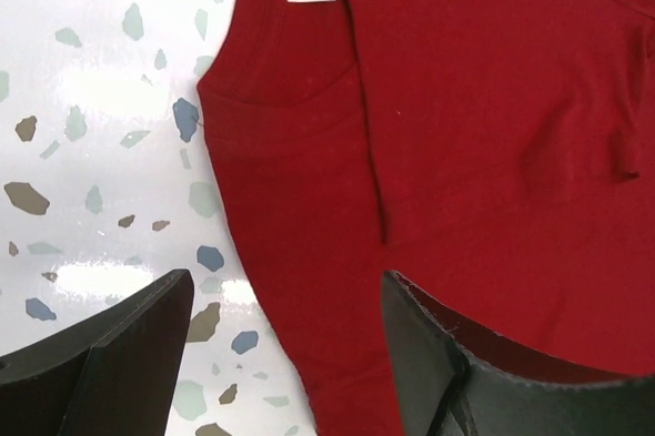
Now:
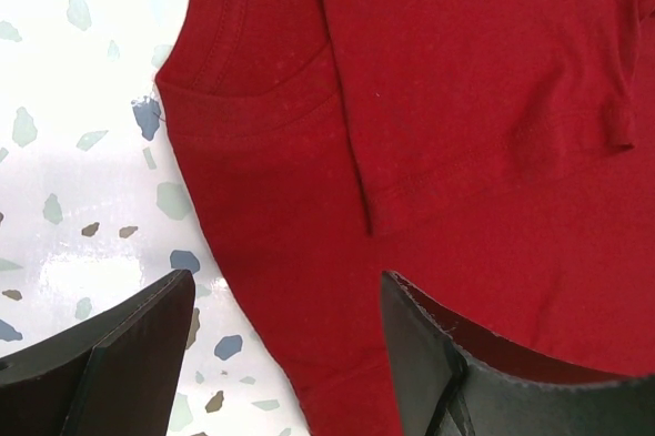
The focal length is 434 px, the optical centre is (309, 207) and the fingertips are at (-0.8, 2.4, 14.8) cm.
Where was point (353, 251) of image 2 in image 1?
[368, 257]
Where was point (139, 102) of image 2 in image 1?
[180, 107]
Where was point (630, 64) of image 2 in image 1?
[637, 98]
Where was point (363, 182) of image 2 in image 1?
[381, 193]
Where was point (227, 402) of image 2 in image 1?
[239, 395]
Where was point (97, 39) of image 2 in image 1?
[147, 48]
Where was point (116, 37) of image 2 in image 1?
[164, 46]
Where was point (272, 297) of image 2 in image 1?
[289, 297]
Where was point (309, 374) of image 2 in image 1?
[320, 373]
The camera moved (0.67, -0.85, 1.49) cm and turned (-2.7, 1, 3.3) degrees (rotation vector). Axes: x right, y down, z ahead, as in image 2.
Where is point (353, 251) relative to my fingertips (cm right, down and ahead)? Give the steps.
Match in image 1: (368, 257)
Lens distortion: small
Corrected for the turn = (368, 257) rotated by (2.7, -1, -3.3) degrees = (362, 233)
Disparity in y = 233 - 251 = -18 px
Pixels from centre = 233 - 207 = 26 px
Depth = (focal length * move down - pixels from centre * move ahead) / disparity = (434 * (-0.85) - 26 * 1.49) / (-18) = (-368.9 - 38.74) / (-18) = -407.64 / (-18) = 22.6 cm
Right of the camera = (x - centre x) * depth / focal length = (353 - 309) * 22.6 / 434 = 2.3 cm
Down from the camera = (y - centre y) * depth / focal length = (251 - 207) * 22.6 / 434 = 2.3 cm
From the fingertips = (right, down, depth) - fingertips = (2.3, 2.3, 22.6) - (-0.8, 2.4, 14.8) = (3.1, -0.1, 7.8) cm
Between the fingers? no
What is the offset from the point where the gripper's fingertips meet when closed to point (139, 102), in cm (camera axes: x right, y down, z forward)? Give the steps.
Match in image 1: (180, 107)
Lens distortion: small
Corrected for the turn = (180, 107) rotated by (2.7, -1, -3.3) degrees = (164, 93)
Disparity in x = 164 - 139 = 25 px
Pixels from centre = 164 - 309 = -145 px
Depth = (focal length * move right - pixels from centre * move ahead) / disparity = (434 * 0.67 - (-145) * 1.49) / 25 = (290.78 - (-216.05)) / 25 = 506.83 / 25 = 20.3 cm
Right of the camera = (x - centre x) * depth / focal length = (139 - 309) * 20.3 / 434 = -8.0 cm
Down from the camera = (y - centre y) * depth / focal length = (102 - 207) * 20.3 / 434 = -4.9 cm
From the fingertips = (right, down, depth) - fingertips = (-8.0, -4.9, 20.3) - (-0.8, 2.4, 14.8) = (-7.2, -7.3, 5.5) cm
Between the fingers? no
